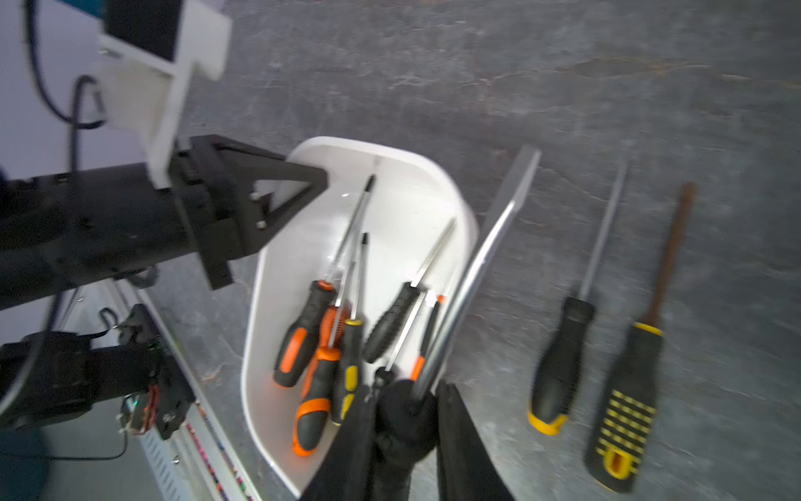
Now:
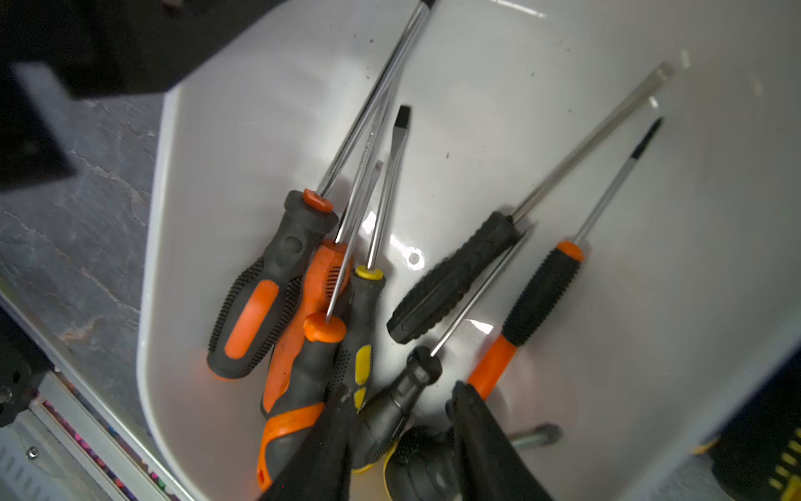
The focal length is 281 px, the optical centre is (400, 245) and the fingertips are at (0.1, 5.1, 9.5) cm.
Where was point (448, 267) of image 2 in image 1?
[385, 314]
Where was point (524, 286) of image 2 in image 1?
[425, 324]
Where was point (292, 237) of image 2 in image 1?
[313, 304]
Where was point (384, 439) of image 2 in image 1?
[362, 425]
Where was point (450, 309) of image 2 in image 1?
[392, 340]
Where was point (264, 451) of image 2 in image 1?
[296, 426]
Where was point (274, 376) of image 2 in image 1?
[304, 384]
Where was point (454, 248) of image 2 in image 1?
[389, 304]
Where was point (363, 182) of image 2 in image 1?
[347, 273]
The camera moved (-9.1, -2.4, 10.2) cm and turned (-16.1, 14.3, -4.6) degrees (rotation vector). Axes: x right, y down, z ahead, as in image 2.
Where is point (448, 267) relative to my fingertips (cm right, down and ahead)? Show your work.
In image 1: (385, 314)
Lens distortion: small
With the camera's turn undone = (385, 314) rotated by (16.1, -14.3, 4.6) degrees = (311, 230)
Disparity in x = 311 - 448 = -137 px
Pixels from centre = 311 - 400 = -89 px
Depth = (focal length × move right - pixels from centre × move ahead) / disparity = (281 × (-9.1) - (-89) × 10.2) / (-137) = (-2557.1 - (-907.8)) / (-137) = -1649.3 / (-137) = 12.0 cm
Right of the camera = (x - centre x) × depth / focal length = (448 - 400) × 12.0 / 281 = 2.0 cm
Down from the camera = (y - centre y) × depth / focal length = (267 - 245) × 12.0 / 281 = 0.9 cm
Offset = (right, down, depth) - fingertips = (2.0, 0.9, 12.0) - (0.1, 5.1, 9.5) = (1.9, -4.2, 2.5) cm
Between the fingers? no
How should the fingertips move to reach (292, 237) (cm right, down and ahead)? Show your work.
In image 1: (313, 304)
Lens distortion: small
With the camera's turn undone = (313, 304) rotated by (16.1, -14.3, 4.6) degrees = (228, 215)
Disparity in x = 228 - 292 = -64 px
Pixels from centre = 228 - 400 = -172 px
Depth = (focal length × move right - pixels from centre × move ahead) / disparity = (281 × (-9.1) - (-172) × 10.2) / (-64) = (-2557.1 - (-1754.4)) / (-64) = -802.7 / (-64) = 12.5 cm
Right of the camera = (x - centre x) × depth / focal length = (292 - 400) × 12.5 / 281 = -4.8 cm
Down from the camera = (y - centre y) × depth / focal length = (237 - 245) × 12.5 / 281 = -0.4 cm
Offset = (right, down, depth) - fingertips = (-4.8, -0.4, 12.5) - (0.1, 5.1, 9.5) = (-4.9, -5.5, 3.0) cm
Between the fingers? no
